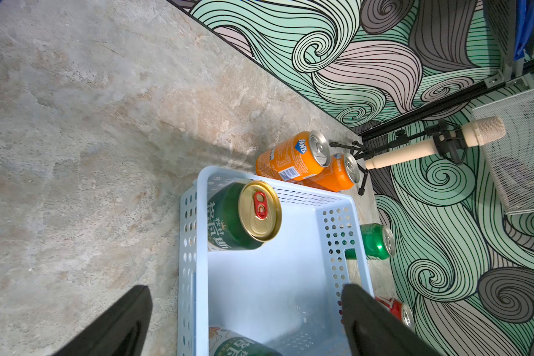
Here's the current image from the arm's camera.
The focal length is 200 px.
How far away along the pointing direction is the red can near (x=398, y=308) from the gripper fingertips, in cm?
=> 15.5 centimetres from the fingertips.
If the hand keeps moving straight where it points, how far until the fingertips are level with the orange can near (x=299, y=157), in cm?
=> About 20.6 centimetres along the axis.
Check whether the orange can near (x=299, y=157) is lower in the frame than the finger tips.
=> No.
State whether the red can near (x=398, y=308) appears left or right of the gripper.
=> Right.
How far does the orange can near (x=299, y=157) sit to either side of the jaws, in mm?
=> That's 78 millimetres to the right.
